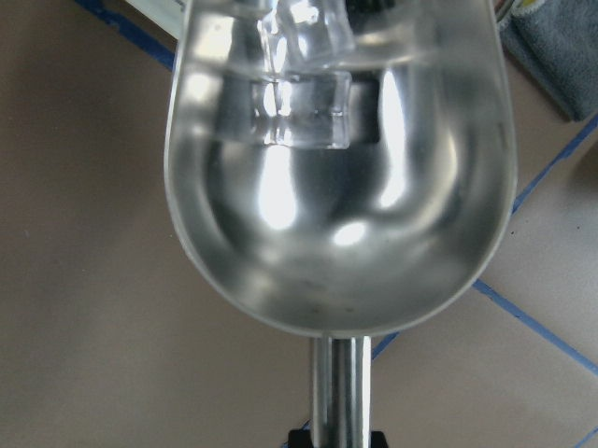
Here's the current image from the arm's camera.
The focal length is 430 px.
(1) I want to know how far the spot at pixel [123, 176] is from the spot at pixel [377, 129]. Report lengths in centimetres. A rough figure will do. Return JSON.
Solution: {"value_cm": 21}
(2) The spot at pixel [565, 51] vs the spot at pixel [151, 70]: is the first one nearer the camera? Return JSON.
Solution: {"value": false}
(3) Could you estimate how far the spot at pixel [192, 427] is from the camera? Report lengths in centimetres. A rough figure will do. Return JSON.
Solution: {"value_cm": 41}
